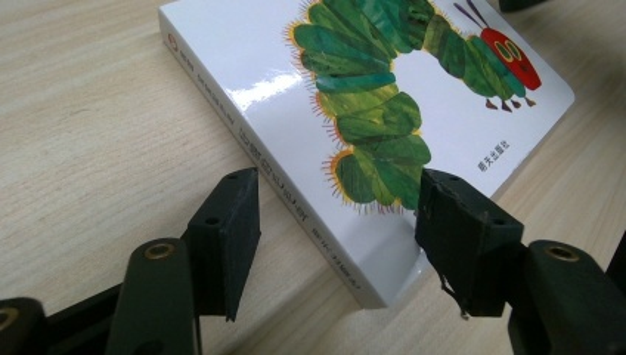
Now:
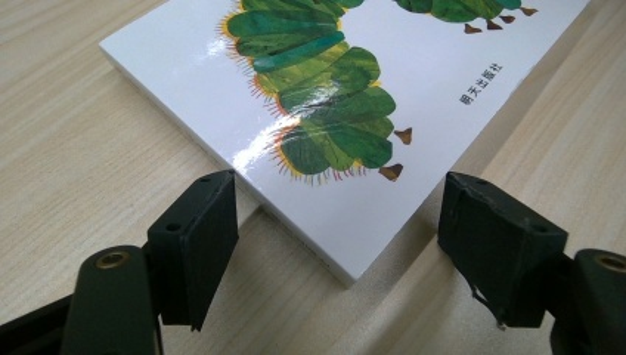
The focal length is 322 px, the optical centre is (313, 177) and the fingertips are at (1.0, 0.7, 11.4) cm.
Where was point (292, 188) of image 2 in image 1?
[342, 212]
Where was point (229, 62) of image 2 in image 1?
[293, 72]
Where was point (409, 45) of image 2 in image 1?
[443, 104]
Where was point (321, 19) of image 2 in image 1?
[377, 56]
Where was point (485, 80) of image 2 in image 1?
[496, 153]
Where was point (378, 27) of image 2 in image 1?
[422, 80]
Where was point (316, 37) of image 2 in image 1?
[372, 72]
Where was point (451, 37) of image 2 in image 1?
[475, 108]
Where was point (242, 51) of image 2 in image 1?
[306, 64]
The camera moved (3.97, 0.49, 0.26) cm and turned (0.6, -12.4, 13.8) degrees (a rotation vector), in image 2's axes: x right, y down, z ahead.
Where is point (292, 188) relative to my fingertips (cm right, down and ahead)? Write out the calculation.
Match in image 1: (342, 212)
Lens distortion: small
Without the rotation = (342, 212) rotated by (-0.6, 12.4, -13.8) degrees = (423, 200)
Parallax in x = 423 - 292 = 131 px
Pixels from centre = 423 - 313 = 110 px
Depth = (focal length * move right - pixels from centre * move ahead) / parallax = (322 * 3.97 - 110 * 0.26) / 131 = (1278.34 - 28.6) / 131 = 1249.74 / 131 = 9.5 cm
Right of the camera = (x - centre x) * depth / focal length = (292 - 313) * 9.5 / 322 = -0.6 cm
Down from the camera = (y - centre y) * depth / focal length = (188 - 177) * 9.5 / 322 = 0.3 cm
From the fingertips = (right, down, depth) - fingertips = (-0.6, 0.3, 9.5) - (1.0, 0.7, 11.4) = (-1.6, -0.4, -1.9) cm
Between the fingers? yes
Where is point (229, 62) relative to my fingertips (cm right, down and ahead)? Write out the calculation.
Match in image 1: (293, 72)
Lens distortion: small
Without the rotation = (293, 72) rotated by (-0.6, 12.4, -13.8) degrees = (338, 75)
Parallax in x = 338 - 229 = 109 px
Pixels from centre = 338 - 313 = 25 px
Depth = (focal length * move right - pixels from centre * move ahead) / parallax = (322 * 3.97 - 25 * 0.26) / 109 = (1278.34 - 6.5) / 109 = 1271.84 / 109 = 11.7 cm
Right of the camera = (x - centre x) * depth / focal length = (229 - 313) * 11.7 / 322 = -3.1 cm
Down from the camera = (y - centre y) * depth / focal length = (62 - 177) * 11.7 / 322 = -4.2 cm
From the fingertips = (right, down, depth) - fingertips = (-3.1, -4.2, 11.7) - (1.0, 0.7, 11.4) = (-4.1, -4.9, 0.3) cm
Between the fingers? no
